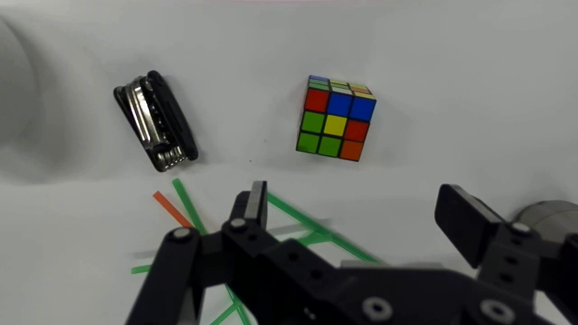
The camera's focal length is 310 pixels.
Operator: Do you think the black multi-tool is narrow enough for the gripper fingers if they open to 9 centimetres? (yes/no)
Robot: yes
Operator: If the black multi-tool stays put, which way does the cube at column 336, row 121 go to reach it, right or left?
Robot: left
